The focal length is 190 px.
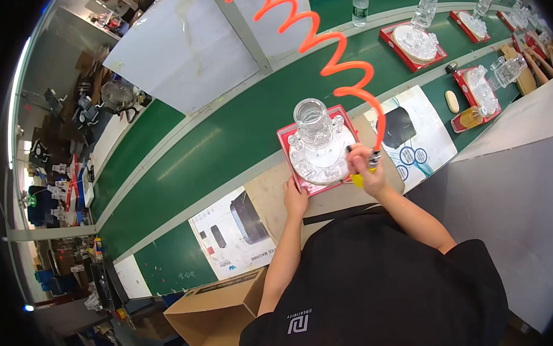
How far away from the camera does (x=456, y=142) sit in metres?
0.473

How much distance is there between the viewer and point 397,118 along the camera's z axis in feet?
1.826

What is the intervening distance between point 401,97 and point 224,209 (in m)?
0.786

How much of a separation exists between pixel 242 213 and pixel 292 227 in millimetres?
257

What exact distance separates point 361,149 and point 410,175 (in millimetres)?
334

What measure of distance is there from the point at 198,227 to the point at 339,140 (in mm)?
645

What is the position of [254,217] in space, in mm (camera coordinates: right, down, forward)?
(-81, 160, 681)

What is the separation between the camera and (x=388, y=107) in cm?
56.5

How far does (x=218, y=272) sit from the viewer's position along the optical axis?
713 millimetres

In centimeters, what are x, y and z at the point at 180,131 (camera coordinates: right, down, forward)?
(-45.3, -19.4, 81.5)

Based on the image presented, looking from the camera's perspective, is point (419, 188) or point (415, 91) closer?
point (415, 91)

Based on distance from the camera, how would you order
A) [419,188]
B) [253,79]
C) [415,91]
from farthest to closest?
[419,188], [253,79], [415,91]

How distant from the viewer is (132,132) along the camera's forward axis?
0.871 m

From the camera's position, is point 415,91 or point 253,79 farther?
point 253,79

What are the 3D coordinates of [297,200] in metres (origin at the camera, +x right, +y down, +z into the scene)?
(0.061, 0.081, 0.557)

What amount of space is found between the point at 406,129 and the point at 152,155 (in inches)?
45.18

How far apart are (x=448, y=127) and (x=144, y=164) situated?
1423 mm

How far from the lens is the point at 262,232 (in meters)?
0.669

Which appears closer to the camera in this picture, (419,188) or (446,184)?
(446,184)

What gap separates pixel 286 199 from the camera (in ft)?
1.914

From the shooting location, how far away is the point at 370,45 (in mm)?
627

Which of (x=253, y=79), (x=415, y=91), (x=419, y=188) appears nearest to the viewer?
(x=415, y=91)

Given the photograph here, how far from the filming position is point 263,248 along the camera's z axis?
0.665m
